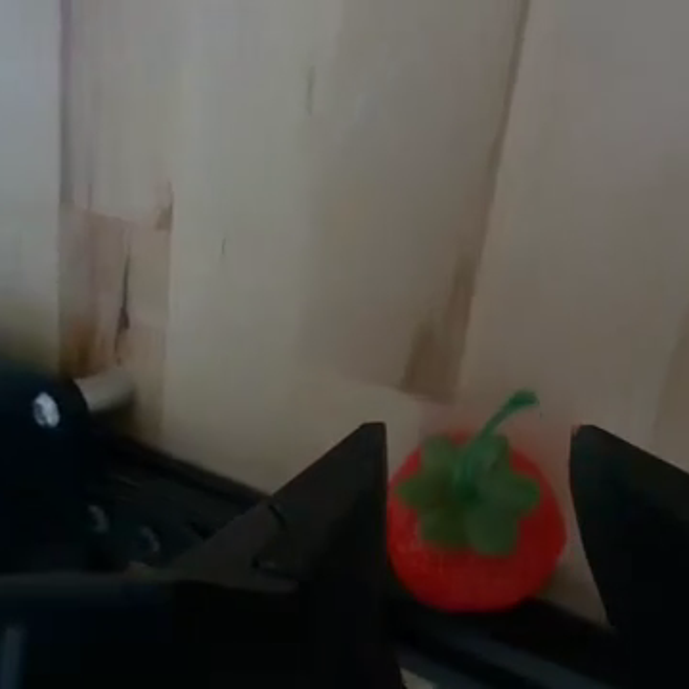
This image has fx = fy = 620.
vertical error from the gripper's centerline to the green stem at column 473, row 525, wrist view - 1.0 inches down
